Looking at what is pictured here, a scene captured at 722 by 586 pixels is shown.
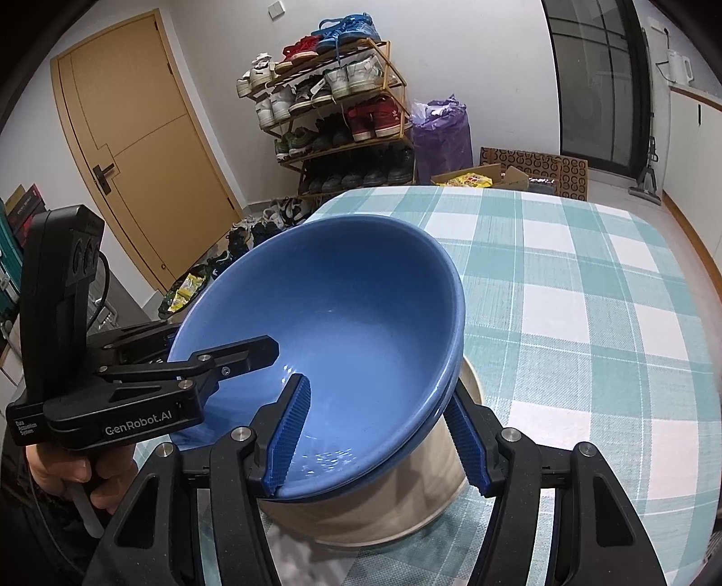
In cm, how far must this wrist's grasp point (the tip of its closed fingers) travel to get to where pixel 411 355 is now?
4.5

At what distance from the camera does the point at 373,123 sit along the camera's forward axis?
2.958ft

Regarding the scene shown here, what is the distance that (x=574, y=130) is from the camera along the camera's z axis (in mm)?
1120

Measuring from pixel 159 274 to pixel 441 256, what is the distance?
200.5cm

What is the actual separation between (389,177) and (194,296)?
2.929ft

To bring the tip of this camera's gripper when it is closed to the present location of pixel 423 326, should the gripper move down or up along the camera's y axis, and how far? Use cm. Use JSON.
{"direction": "up", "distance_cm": 2.8}

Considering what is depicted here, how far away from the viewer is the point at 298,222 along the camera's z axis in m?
1.508

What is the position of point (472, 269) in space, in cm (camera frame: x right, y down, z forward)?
(12.3, -5.4, 33.0)

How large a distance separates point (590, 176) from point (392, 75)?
4.736 feet

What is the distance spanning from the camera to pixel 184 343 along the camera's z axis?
0.493 ft

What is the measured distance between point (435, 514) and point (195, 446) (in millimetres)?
143

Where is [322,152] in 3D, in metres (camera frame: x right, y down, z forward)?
(-0.229, -0.711, 1.069)

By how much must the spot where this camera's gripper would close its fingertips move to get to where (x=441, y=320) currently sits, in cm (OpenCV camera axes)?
(3.2, -3.2, 0.6)

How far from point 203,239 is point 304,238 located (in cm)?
200.4

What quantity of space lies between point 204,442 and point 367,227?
0.163 m

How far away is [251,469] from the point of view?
2.50 inches

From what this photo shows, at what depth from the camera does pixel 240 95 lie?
2.962 feet

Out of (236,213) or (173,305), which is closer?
(173,305)

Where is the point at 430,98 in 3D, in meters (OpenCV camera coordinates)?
(0.240, -0.919, 0.909)

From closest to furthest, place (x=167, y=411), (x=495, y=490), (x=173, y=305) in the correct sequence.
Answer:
(x=495, y=490), (x=167, y=411), (x=173, y=305)

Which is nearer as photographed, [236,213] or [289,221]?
[289,221]

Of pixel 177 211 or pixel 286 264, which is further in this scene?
pixel 177 211

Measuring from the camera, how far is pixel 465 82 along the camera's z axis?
31.37 inches

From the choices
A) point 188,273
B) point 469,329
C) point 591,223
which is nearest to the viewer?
point 469,329

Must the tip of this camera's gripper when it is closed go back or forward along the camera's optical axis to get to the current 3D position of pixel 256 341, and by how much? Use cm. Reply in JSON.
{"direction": "forward", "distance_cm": 2.5}

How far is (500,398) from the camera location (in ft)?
0.702

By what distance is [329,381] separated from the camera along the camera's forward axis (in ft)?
0.618
